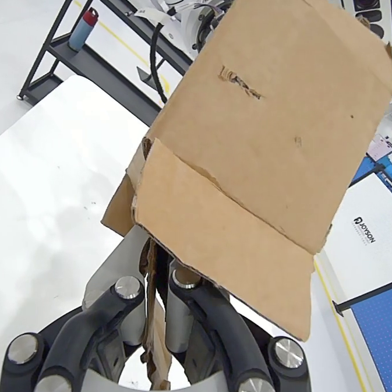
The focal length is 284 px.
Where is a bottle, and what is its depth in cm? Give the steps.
Location: (85, 29)
Edges: (71, 49), (95, 9)
Size in pixels = √((95 - 71)² + (49 - 9)²) = 47 px
Real size ≈ 21.9 cm
Distance from the camera = focal length · real size / size in pixels = 284 · 21.9 / 47 = 132.3 cm
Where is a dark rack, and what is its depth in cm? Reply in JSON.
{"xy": [72, 62], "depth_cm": 121.0}
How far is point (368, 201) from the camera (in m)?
3.12
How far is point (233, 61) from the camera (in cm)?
11.2
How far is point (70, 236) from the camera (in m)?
0.37
